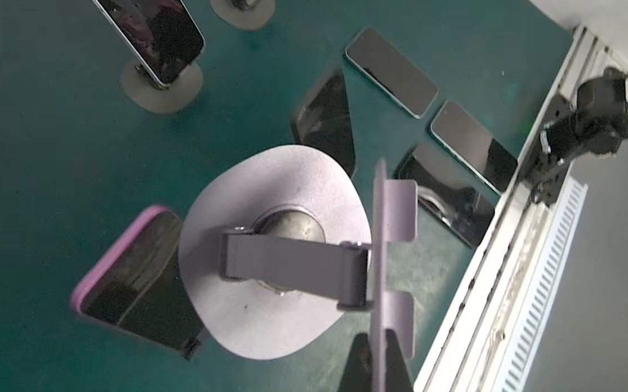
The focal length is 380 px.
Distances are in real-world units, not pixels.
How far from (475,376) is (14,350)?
0.467 meters

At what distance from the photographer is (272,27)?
1.708ft

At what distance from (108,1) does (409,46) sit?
0.403 meters

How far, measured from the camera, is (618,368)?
50.6cm

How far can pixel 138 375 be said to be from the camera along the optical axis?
0.406m

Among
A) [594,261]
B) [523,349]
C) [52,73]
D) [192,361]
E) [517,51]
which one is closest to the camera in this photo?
[192,361]

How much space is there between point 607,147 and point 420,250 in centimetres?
29.0

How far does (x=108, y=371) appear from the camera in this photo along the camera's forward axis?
1.318 feet

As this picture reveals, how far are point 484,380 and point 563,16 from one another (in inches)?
26.51

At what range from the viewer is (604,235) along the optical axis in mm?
555

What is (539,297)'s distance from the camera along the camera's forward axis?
1.658 ft

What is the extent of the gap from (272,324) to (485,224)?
42.2 cm

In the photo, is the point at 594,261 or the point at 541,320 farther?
the point at 594,261

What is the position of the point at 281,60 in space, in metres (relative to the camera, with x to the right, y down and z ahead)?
(-0.042, -0.176, 0.512)

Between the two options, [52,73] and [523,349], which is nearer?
[52,73]

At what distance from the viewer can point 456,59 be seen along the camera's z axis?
57.7cm

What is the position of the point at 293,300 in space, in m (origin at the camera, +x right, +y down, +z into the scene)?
(-0.007, 0.041, 0.176)

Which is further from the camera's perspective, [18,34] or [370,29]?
[370,29]

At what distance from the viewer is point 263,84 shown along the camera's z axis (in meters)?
0.498

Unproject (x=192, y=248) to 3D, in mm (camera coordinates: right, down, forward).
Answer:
(-45, 18, 160)

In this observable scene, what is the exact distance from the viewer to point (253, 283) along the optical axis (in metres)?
0.169

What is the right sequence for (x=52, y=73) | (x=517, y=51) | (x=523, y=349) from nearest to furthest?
(x=52, y=73)
(x=523, y=349)
(x=517, y=51)

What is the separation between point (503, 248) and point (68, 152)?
540 millimetres
